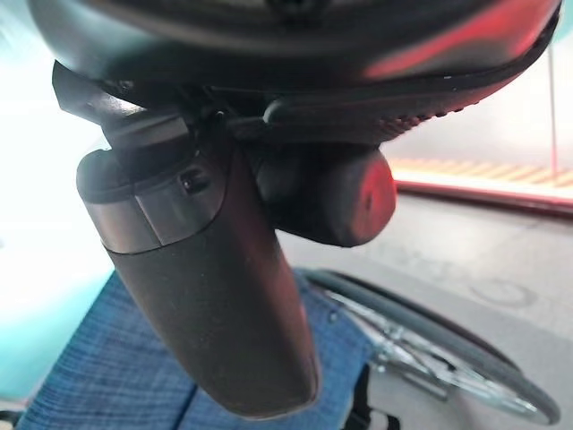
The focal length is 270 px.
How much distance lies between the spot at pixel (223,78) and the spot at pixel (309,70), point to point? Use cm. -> Roughly 1.5 cm
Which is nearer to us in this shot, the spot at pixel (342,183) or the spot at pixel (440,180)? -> The spot at pixel (342,183)
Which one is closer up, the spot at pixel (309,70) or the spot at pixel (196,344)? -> The spot at pixel (309,70)
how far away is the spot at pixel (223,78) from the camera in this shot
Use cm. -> Roughly 4.7 cm
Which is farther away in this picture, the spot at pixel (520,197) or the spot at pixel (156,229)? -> The spot at pixel (520,197)
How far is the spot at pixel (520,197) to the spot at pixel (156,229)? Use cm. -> Roughly 94.2 cm
